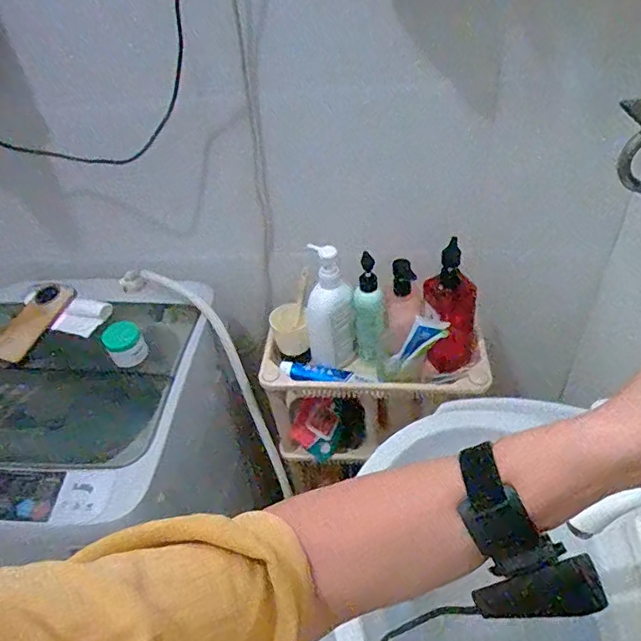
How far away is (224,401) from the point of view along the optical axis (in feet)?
3.26

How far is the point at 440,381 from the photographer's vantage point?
855 millimetres

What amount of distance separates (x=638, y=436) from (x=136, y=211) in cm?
91.3

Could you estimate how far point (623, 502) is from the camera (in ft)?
1.48

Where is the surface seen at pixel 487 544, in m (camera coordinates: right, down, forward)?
(0.100, 0.135, 0.303)

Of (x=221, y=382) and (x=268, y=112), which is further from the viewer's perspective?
(x=221, y=382)

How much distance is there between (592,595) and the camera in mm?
291

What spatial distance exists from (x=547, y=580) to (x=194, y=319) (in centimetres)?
73.3

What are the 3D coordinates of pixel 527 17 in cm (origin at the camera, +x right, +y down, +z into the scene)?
(27.1, -39.6, 65.7)

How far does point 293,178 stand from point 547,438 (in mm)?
732

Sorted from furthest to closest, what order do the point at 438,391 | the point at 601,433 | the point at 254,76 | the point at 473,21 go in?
the point at 438,391
the point at 254,76
the point at 473,21
the point at 601,433

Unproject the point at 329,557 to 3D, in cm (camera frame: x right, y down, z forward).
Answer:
(0.5, 14.5, 30.9)

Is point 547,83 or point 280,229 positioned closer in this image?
point 547,83

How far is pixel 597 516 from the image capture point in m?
0.46

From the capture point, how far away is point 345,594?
0.31 metres

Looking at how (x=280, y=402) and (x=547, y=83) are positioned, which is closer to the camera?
(x=547, y=83)

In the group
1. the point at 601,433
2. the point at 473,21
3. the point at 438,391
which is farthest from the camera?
the point at 438,391

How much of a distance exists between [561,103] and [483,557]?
69.8 centimetres

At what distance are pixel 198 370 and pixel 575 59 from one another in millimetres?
783

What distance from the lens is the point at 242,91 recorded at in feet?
2.52

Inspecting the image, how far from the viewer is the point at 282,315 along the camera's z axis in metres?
0.91

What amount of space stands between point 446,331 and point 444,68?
387mm

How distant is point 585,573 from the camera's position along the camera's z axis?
0.29 m
